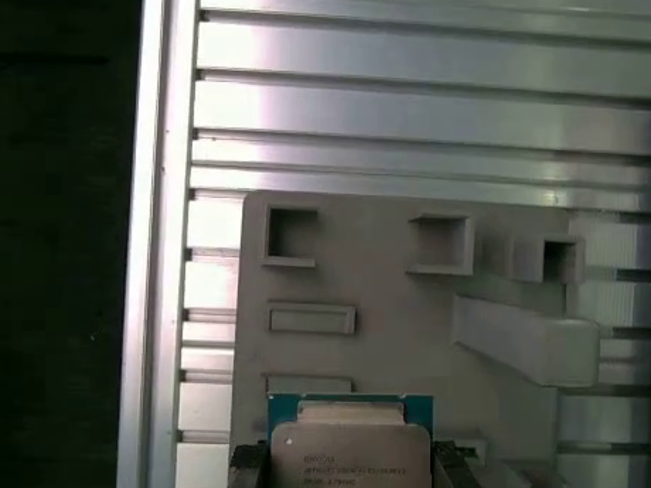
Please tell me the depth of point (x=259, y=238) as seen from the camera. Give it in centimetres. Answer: Somewhere near 32.6 cm.
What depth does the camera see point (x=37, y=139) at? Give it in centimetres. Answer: The camera is 117.9 cm from point (x=37, y=139).
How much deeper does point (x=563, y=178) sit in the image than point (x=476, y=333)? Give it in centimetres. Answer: About 5.3 cm further away.
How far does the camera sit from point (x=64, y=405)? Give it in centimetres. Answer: The depth is 116.5 cm.
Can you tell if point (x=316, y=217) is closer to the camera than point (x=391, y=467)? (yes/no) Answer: No.
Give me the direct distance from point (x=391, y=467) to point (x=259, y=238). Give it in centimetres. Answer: approx 19.8 cm
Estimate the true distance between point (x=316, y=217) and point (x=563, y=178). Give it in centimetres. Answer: Around 17.2 cm.
